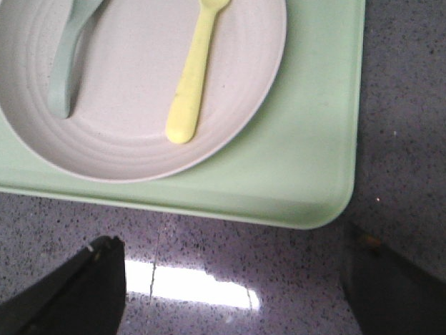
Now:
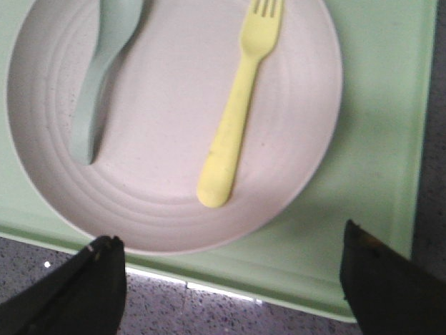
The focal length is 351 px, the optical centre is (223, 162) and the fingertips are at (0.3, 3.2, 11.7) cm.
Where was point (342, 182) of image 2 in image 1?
[293, 111]
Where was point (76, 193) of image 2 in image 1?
[56, 143]
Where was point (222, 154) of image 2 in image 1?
[187, 94]
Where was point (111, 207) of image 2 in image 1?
[88, 152]
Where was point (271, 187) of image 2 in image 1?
[231, 119]
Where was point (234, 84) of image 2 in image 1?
[195, 33]
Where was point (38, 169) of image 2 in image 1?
[22, 124]
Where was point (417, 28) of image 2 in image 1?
out of view
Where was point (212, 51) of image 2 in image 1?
[175, 8]
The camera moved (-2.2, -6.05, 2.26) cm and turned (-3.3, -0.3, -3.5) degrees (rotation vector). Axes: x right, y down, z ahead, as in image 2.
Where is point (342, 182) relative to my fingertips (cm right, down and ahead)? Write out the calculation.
Match in image 1: (293, 111)
Lens distortion: small
With the camera's turn undone = (293, 111) rotated by (3.3, 0.3, 3.5) degrees = (299, 95)
Disparity in y = 95 - 182 = -87 px
Pixels from centre = 95 - 162 = -67 px
Depth = (focal length · move down - pixels from centre · move ahead) / disparity = (351 · (-6.05) - (-67) · 2.26) / (-87) = (-2123.55 - (-151.42)) / (-87) = -1972.13 / (-87) = 22.7 cm
Right of the camera = (x - centre x) · depth / focal length = (342 - 223) · 22.7 / 351 = 7.7 cm
Down from the camera = (y - centre y) · depth / focal length = (182 - 162) · 22.7 / 351 = 1.3 cm
From the fingertips = (right, down, depth) - fingertips = (7.7, 1.3, 22.7) - (0.3, 3.2, 11.7) = (7.4, -1.9, 11.0) cm
Would the fingertips close on that exact spot? no
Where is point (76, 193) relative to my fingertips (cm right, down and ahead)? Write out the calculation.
Match in image 1: (56, 143)
Lens distortion: small
With the camera's turn undone = (56, 143) rotated by (3.3, 0.3, 3.5) degrees = (59, 113)
Disparity in y = 113 - 193 = -80 px
Pixels from centre = 113 - 162 = -49 px
Depth = (focal length · move down - pixels from centre · move ahead) / disparity = (351 · (-6.05) - (-49) · 2.26) / (-80) = (-2123.55 - (-110.74)) / (-80) = -2012.81 / (-80) = 25.2 cm
Right of the camera = (x - centre x) · depth / focal length = (76 - 223) · 25.2 / 351 = -10.6 cm
Down from the camera = (y - centre y) · depth / focal length = (193 - 162) · 25.2 / 351 = 2.2 cm
From the fingertips = (right, down, depth) - fingertips = (-10.6, 2.2, 25.2) - (0.3, 3.2, 11.7) = (-10.9, -1.0, 13.5) cm
Would the fingertips close on that exact spot? no
